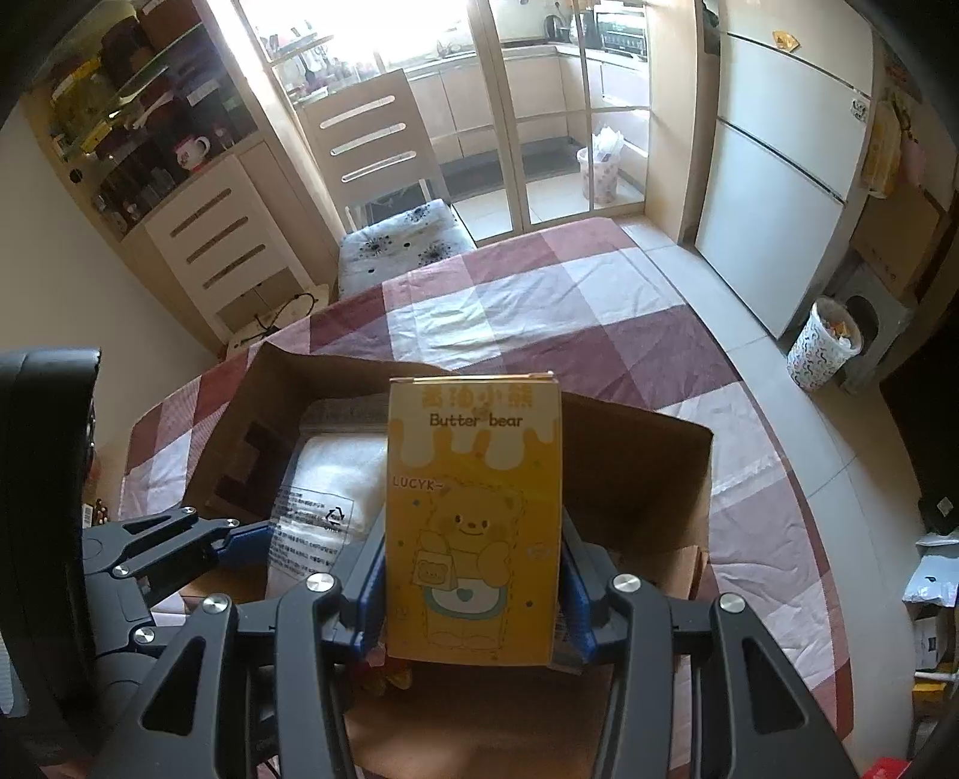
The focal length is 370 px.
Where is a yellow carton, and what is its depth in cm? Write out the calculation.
Pixel: (473, 515)
Opposite edges: (385, 520), (561, 520)
Apparent size = 561 - 385 = 176 px
Physical size ≈ 4.6 cm
Depth = focal length * physical size / apparent size = 370 * 4.6 / 176 = 9.7 cm
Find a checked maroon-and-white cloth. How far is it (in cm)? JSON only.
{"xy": [540, 318], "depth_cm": 36.3}
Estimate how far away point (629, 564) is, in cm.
18.7
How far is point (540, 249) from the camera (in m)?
0.41
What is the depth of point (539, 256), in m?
0.41
